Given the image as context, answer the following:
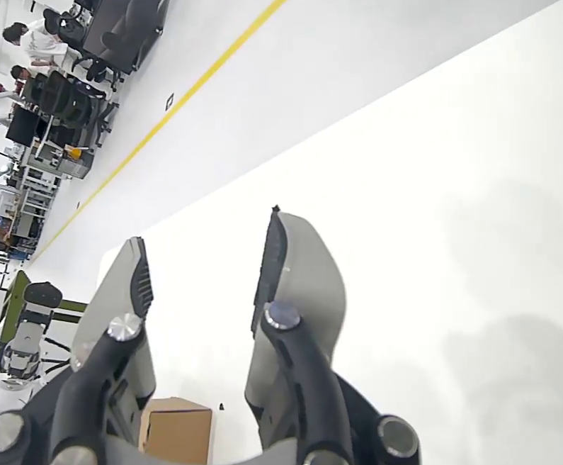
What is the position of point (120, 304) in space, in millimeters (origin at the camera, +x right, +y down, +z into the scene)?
(-44, 19, 85)

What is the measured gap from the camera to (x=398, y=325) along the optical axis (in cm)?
26.3

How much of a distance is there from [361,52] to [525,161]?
1203 millimetres

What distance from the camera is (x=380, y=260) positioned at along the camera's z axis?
0.286m

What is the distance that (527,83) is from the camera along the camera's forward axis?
24.0cm

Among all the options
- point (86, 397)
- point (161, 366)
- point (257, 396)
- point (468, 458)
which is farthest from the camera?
point (161, 366)

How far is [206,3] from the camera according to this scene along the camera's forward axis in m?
2.657

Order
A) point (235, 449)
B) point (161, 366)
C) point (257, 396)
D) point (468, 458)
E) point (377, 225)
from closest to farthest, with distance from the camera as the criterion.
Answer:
point (257, 396), point (468, 458), point (377, 225), point (235, 449), point (161, 366)

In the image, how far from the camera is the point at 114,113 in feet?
12.133

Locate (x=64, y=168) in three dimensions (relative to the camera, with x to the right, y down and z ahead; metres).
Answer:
(-2.569, -0.784, 3.602)

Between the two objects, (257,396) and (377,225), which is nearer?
(257,396)

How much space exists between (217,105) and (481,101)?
1953mm

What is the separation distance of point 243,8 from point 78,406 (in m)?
2.522

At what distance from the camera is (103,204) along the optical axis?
3058mm

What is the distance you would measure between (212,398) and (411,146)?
0.339 metres

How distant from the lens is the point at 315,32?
1498 mm

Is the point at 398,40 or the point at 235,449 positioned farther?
the point at 398,40

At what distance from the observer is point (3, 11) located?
438.2cm

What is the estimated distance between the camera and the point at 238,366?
371 millimetres

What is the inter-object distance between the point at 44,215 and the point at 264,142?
4505 millimetres

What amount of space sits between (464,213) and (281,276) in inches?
7.93

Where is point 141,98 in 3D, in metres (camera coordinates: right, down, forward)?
(-1.394, -1.365, 3.184)
